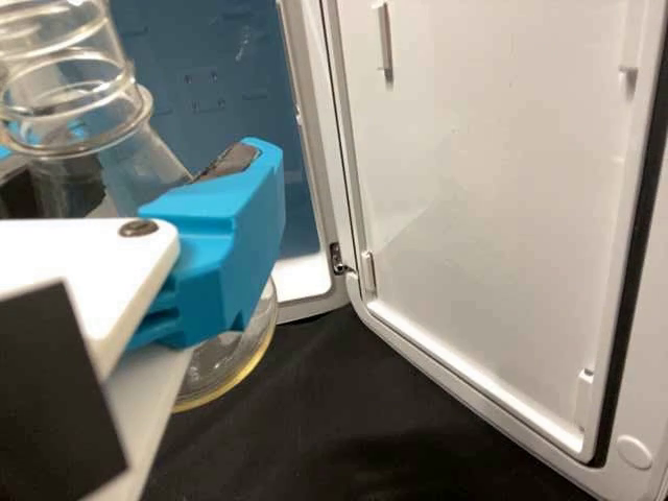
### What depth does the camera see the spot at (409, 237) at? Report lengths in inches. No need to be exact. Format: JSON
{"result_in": 12}

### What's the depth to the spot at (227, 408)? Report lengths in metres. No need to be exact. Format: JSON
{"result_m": 0.36}

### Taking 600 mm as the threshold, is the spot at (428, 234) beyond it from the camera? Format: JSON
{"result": false}

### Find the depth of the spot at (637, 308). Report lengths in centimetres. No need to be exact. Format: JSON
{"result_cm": 19}

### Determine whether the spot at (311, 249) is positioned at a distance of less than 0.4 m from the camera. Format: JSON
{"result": false}

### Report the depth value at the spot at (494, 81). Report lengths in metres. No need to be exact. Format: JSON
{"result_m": 0.21}

